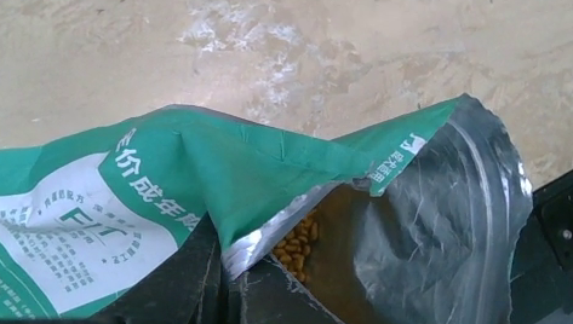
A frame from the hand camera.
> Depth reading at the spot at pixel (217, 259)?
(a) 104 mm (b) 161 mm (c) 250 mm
(a)
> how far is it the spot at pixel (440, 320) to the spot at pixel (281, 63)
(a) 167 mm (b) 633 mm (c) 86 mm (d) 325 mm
(d)
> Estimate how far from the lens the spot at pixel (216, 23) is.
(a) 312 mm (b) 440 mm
(b)
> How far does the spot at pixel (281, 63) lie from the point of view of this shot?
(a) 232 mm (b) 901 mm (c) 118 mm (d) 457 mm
(d)
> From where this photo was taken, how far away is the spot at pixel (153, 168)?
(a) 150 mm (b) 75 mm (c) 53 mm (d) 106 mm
(a)
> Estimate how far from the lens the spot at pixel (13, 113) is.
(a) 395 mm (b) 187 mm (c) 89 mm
(a)
